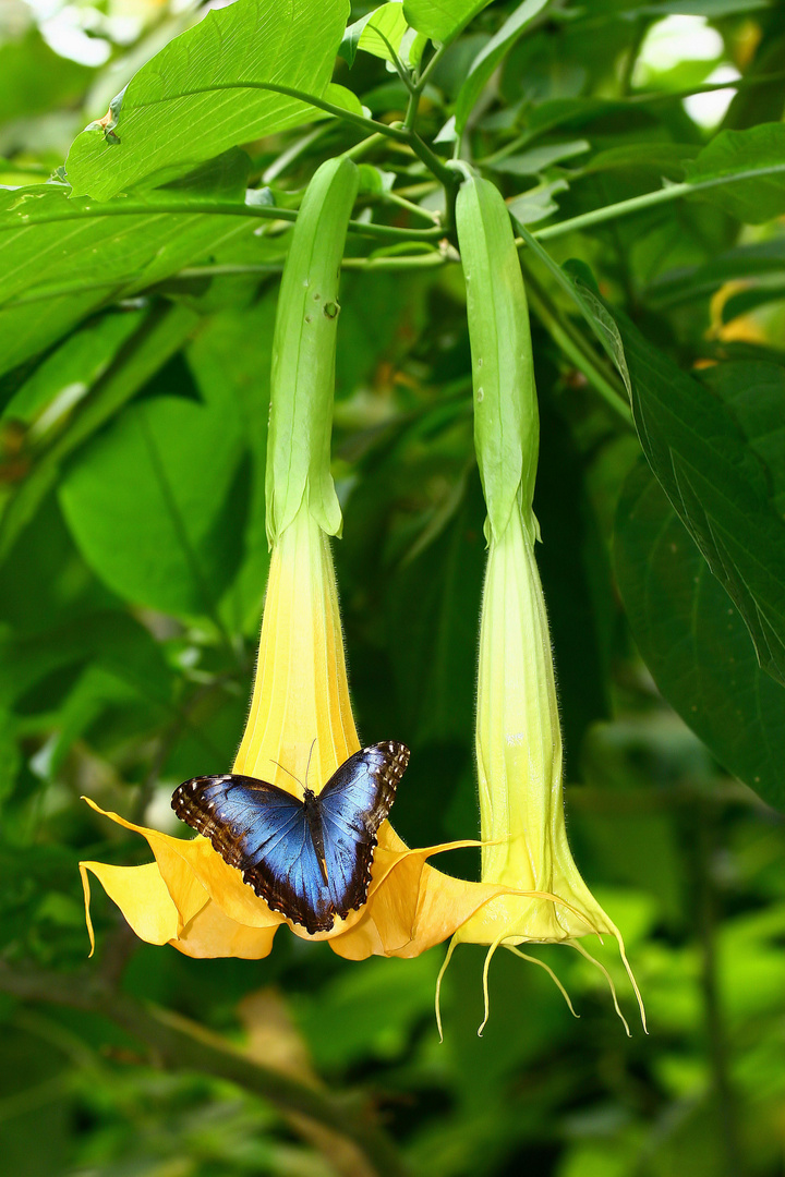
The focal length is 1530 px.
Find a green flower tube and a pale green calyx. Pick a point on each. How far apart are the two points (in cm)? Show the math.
Green flower tube: at (514, 626), depth ≈ 47.9 cm
Pale green calyx: at (309, 354), depth ≈ 49.7 cm
Gap in the image plane ≈ 10.9 cm
Depth gap = 49.7 - 47.9 = 1.8 cm
Distance = √(gap in the image plane² + depth gap²) = √(10.9² + 1.8²) = 11.0 cm
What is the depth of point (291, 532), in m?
0.502
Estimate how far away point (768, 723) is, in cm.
59.6
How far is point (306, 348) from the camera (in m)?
0.496
